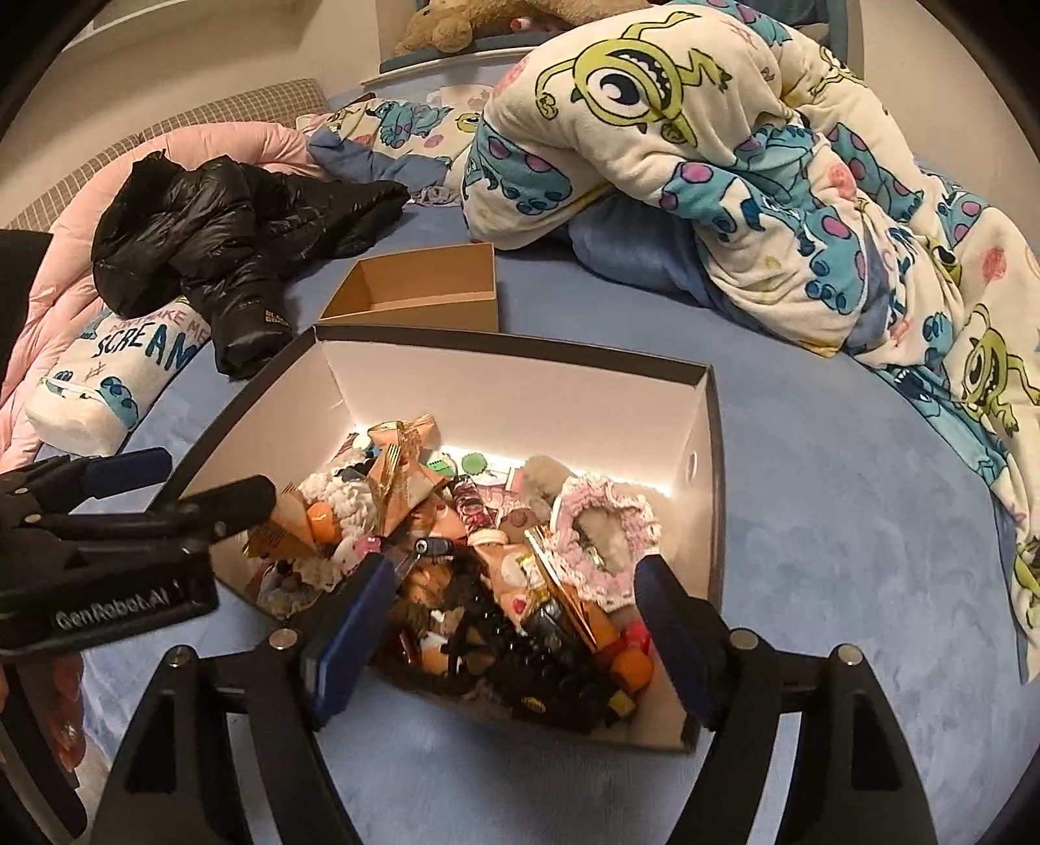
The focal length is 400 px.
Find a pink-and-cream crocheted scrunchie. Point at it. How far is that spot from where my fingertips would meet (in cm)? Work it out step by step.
Where the fingertips would meet: at (515, 559), depth ~ 12.9 cm
Pink-and-cream crocheted scrunchie: at (583, 491), depth ~ 21.3 cm
Forward = object depth - fingertip depth = 21.3 - 12.9 = 8.4 cm
Right of the fingertips ~ 3.7 cm
Down from the fingertips ~ -1.3 cm
Total distance = sqrt(forward**2 + right**2 + down**2) = sqrt(8.4**2 + 3.7**2 + (-1.3)**2) = 9.3 cm
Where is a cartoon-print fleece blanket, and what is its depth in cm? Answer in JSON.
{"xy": [723, 142], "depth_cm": 32.1}
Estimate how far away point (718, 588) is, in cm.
12.8
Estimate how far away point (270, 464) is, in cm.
27.5
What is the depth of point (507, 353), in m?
0.259
